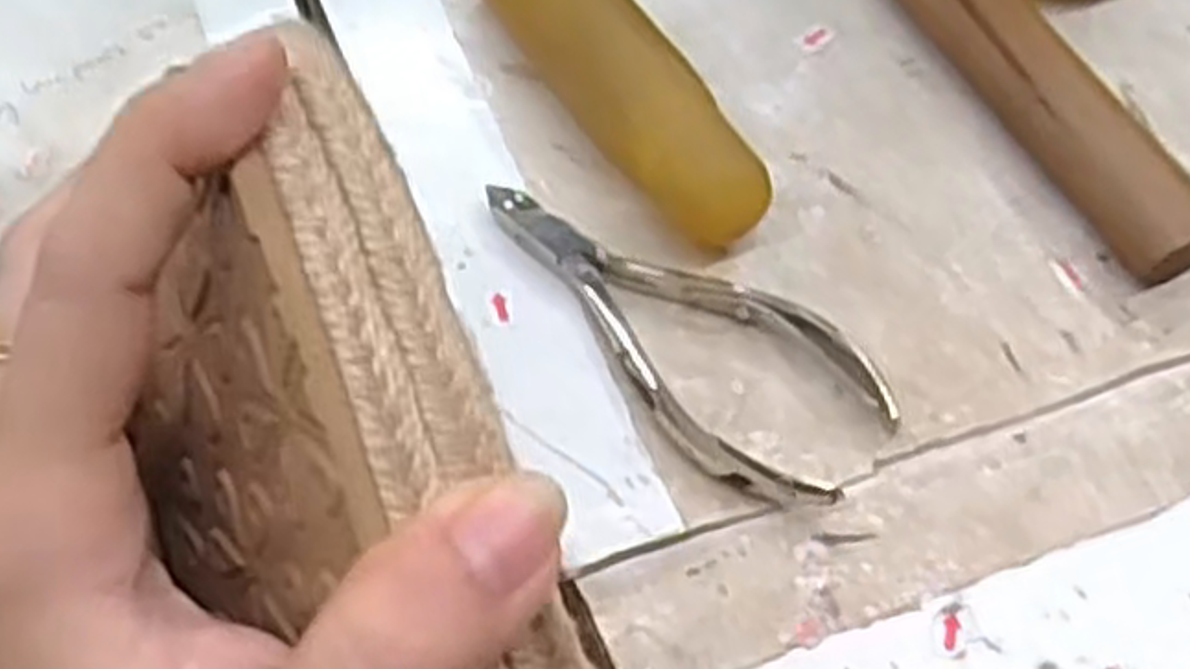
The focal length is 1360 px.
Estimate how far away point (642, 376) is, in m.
0.293
